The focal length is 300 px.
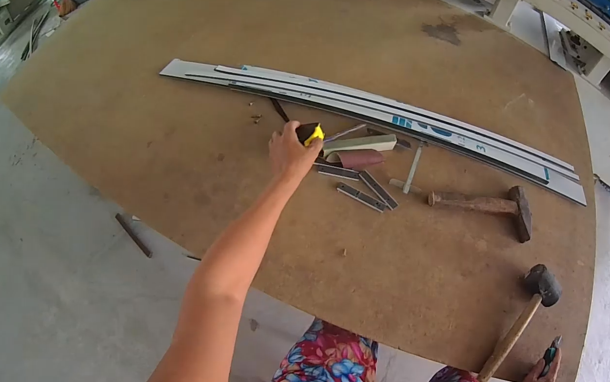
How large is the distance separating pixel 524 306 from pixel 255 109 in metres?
0.696

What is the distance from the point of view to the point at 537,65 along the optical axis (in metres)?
0.774

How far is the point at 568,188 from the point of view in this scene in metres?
0.540

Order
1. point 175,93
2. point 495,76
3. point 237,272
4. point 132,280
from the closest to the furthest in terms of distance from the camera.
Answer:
point 237,272 → point 175,93 → point 495,76 → point 132,280

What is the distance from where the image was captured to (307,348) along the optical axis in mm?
470

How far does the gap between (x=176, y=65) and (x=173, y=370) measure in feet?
2.329

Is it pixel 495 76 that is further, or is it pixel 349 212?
pixel 495 76

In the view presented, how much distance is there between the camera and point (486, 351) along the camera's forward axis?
0.420 m

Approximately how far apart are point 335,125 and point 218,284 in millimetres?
397

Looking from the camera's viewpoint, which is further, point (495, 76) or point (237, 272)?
point (495, 76)

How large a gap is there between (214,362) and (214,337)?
0.092 feet

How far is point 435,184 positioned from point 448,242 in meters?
0.122

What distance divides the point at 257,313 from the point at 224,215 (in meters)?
0.551

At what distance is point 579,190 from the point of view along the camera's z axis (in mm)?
538

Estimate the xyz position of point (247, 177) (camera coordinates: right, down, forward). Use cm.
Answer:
(-11.1, -2.6, 57.9)

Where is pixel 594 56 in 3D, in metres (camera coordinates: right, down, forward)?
(1.149, -0.582, 0.701)

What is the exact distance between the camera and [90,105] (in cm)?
65.4

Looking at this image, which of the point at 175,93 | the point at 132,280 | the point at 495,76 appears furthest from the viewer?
the point at 132,280

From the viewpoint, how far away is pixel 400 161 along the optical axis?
581 millimetres

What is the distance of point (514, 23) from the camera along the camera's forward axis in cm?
87.3

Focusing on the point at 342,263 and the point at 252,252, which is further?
the point at 342,263

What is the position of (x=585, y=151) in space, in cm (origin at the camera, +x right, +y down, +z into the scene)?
(83.3, -13.3, 60.5)

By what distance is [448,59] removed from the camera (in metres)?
0.747
